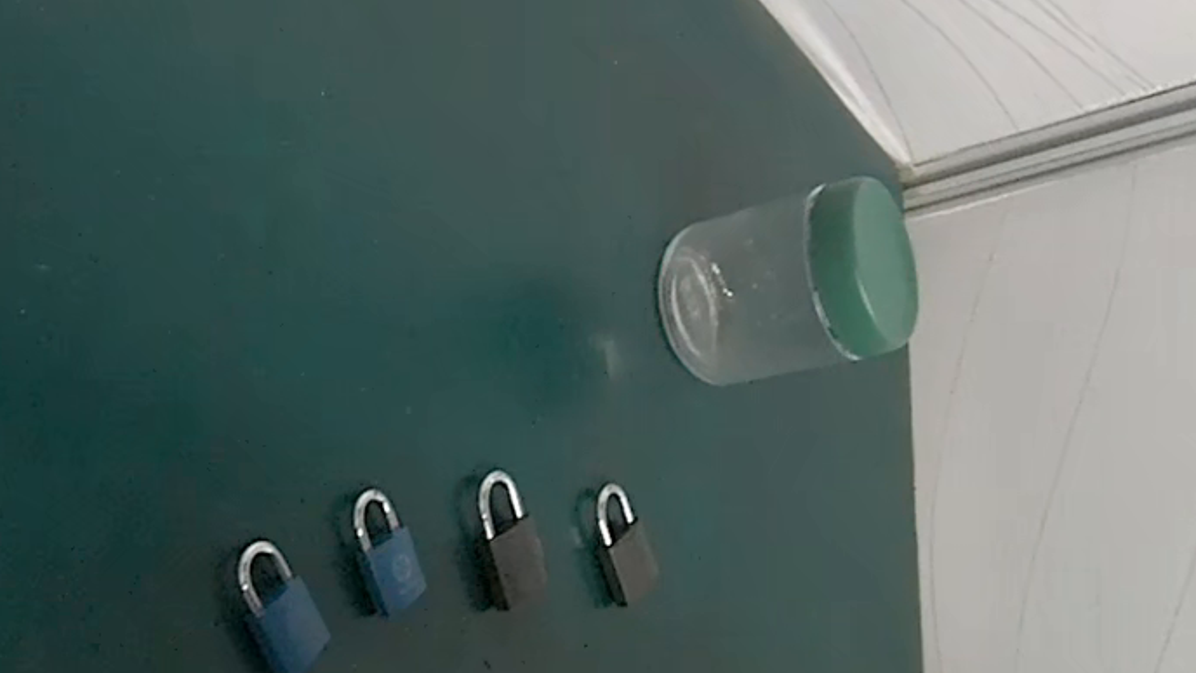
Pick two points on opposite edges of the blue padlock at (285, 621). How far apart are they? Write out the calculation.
True size ~ 4.2 cm
Edges: (248, 546), (308, 666)
Size in the image = sqrt((308 - 248)**2 + (666 - 546)**2) = 134 px
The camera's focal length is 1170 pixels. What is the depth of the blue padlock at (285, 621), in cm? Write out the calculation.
Depth = focal length * true size / size in the image = 1170 * 4.2 / 134 = 36.7 cm
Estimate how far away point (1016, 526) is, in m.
0.870
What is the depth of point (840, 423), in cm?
77.9
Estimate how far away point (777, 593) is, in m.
0.676
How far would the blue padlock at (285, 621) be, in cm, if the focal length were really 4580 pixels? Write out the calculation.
Depth = focal length * true size / size in the image = 4580 * 4.2 / 134 = 143.6 cm
